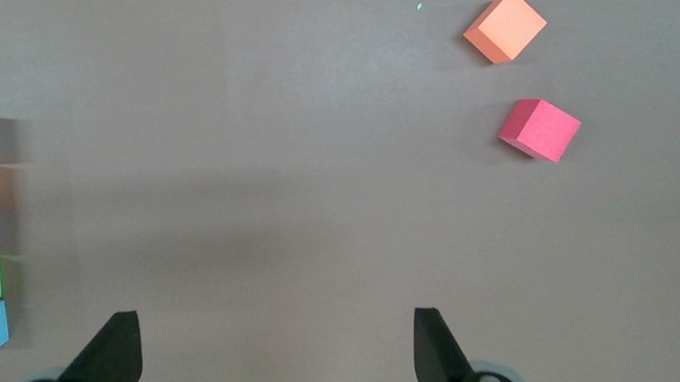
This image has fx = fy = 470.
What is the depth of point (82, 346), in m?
0.669
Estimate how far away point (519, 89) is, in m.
0.636
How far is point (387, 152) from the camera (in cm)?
64.4
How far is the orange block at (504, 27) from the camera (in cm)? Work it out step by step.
True size ≈ 6.7 cm
Opposite edges: (485, 9), (524, 46)
Apparent size = √((524 − 485)² + (46 − 9)²) = 54 px
Distance from the camera = focal length × true size ÷ apparent size = 470 × 6.7 ÷ 54 = 58.3 cm
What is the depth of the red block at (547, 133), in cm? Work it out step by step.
True size ≈ 8.2 cm
Opposite edges: (511, 112), (567, 146)
Apparent size = √((567 − 511)² + (146 − 112)²) = 66 px
Distance from the camera = focal length × true size ÷ apparent size = 470 × 8.2 ÷ 66 = 58.4 cm
